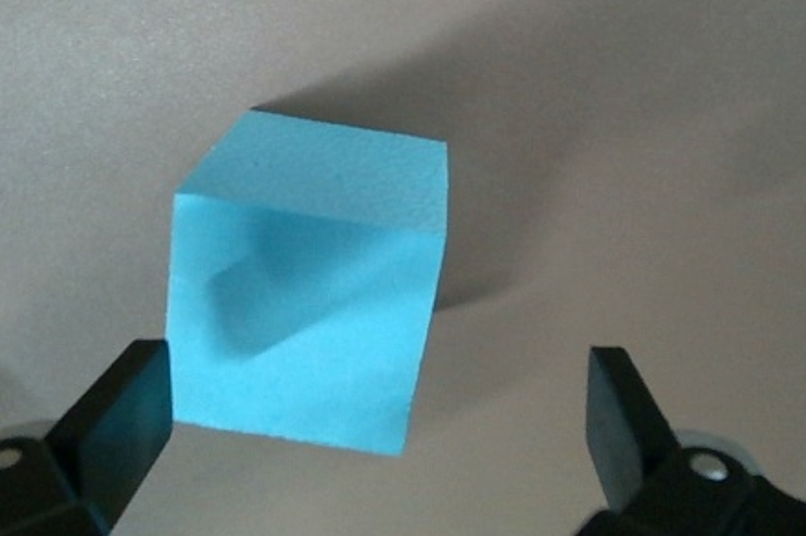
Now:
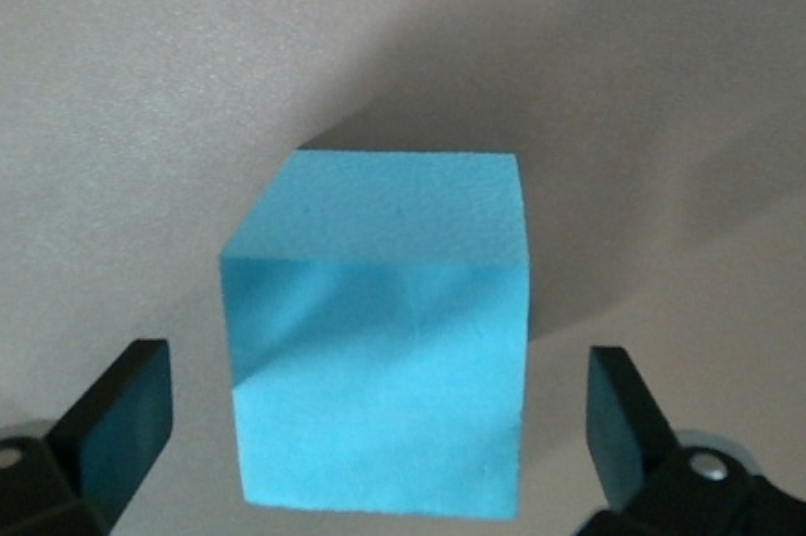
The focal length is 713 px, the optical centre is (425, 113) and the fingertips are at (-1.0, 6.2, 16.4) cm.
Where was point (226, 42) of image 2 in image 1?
[199, 1]
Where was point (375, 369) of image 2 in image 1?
[298, 310]
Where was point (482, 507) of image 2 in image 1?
[374, 442]
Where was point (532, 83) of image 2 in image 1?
[471, 82]
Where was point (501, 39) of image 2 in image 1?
[449, 38]
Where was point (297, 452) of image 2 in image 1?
[218, 377]
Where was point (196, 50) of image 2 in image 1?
[170, 4]
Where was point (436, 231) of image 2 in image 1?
[370, 197]
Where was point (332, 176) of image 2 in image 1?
[281, 137]
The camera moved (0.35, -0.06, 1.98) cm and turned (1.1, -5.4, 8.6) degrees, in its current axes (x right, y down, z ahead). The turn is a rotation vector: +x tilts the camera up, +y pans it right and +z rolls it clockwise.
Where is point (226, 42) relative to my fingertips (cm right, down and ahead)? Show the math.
Same point in image 1: (199, 1)
Lens distortion: small
Without the rotation = (199, 1) rotated by (-1.1, 5.4, -8.6) degrees = (259, 47)
Parallax in x = 259 − 226 = 33 px
Pixels from centre = 259 − 425 = -166 px
Depth = (focal length × move right − pixels from centre × move ahead) ÷ parallax = (713 × 0.35 − (-166) × 1.98) ÷ 33 = (249.55 − (-328.68)) ÷ 33 = 578.23 ÷ 33 = 17.5 cm
Right of the camera = (x − centre x) × depth ÷ focal length = (226 − 425) × 17.5 ÷ 713 = -4.9 cm
Down from the camera = (y − centre y) × depth ÷ focal length = (42 − 113) × 17.5 ÷ 713 = -1.7 cm
From the fingertips = (right, down, depth) − fingertips = (-4.9, -1.7, 17.5) − (-1.0, 6.2, 16.4) = (-3.9, -7.9, 1.1) cm
Between the fingers? no
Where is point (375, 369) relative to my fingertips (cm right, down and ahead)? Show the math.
Same point in image 1: (298, 310)
Lens distortion: small
Without the rotation = (298, 310) rotated by (-1.1, 5.4, -8.6) degrees = (397, 334)
Parallax in y = 334 − 369 = -35 px
Pixels from centre = 334 − 113 = 221 px
Depth = (focal length × move down − pixels from centre × move ahead) ÷ parallax = (713 × (-0.06) − 221 × 1.98) ÷ (-35) = (-42.78 − 437.58) ÷ (-35) = -480.36 ÷ (-35) = 13.7 cm
Right of the camera = (x − centre x) × depth ÷ focal length = (375 − 425) × 13.7 ÷ 713 = -1.0 cm
Down from the camera = (y − centre y) × depth ÷ focal length = (369 − 113) × 13.7 ÷ 713 = 4.9 cm
From the fingertips = (right, down, depth) − fingertips = (-1.0, 4.9, 13.7) − (-1.0, 6.2, 16.4) = (0.0, -1.3, -2.7) cm
Between the fingers? maybe
